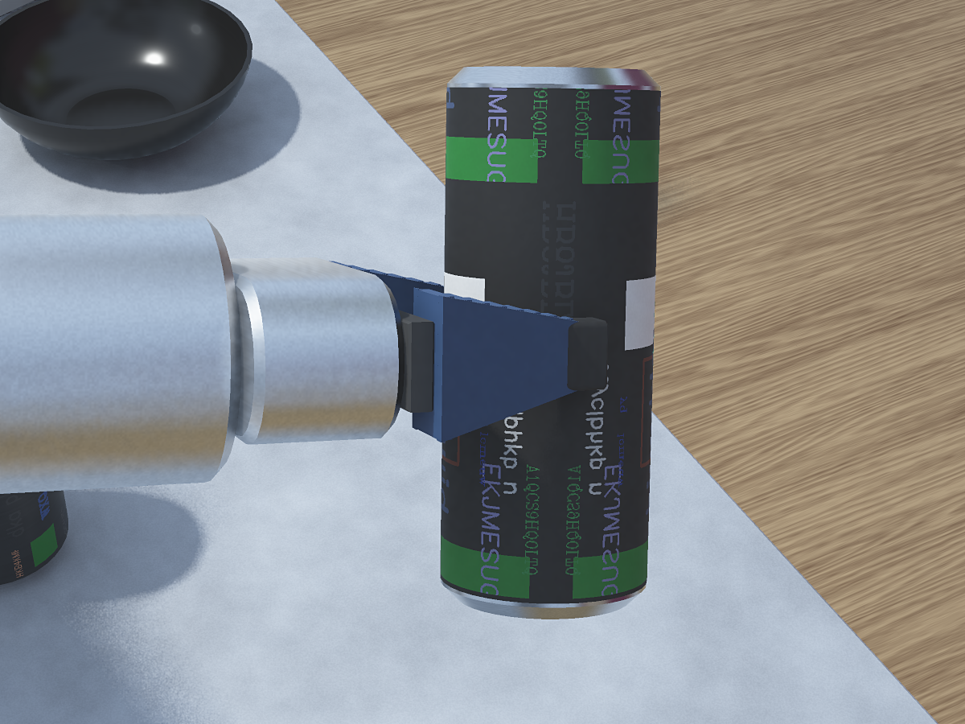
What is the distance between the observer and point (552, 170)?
17.38 inches

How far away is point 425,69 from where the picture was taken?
2.69 m

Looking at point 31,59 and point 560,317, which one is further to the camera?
point 31,59

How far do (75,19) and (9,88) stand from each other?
6.8 centimetres

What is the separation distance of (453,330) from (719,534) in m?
0.46

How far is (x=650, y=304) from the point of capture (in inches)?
18.20

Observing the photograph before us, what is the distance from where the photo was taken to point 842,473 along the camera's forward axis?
205.9 centimetres

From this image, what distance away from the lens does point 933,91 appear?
267.1cm

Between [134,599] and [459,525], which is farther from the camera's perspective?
[134,599]

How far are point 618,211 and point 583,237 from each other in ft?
0.04

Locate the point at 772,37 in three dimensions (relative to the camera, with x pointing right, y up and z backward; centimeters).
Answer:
(43.0, 48.1, -277.9)

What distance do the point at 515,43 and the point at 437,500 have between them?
196.4 cm

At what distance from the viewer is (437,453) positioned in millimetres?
888

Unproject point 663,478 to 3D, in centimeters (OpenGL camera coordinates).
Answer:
(8.5, -5.4, -87.8)

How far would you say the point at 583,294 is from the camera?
44.6 cm

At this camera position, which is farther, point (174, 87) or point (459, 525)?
point (174, 87)

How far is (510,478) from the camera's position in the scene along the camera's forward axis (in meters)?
0.45
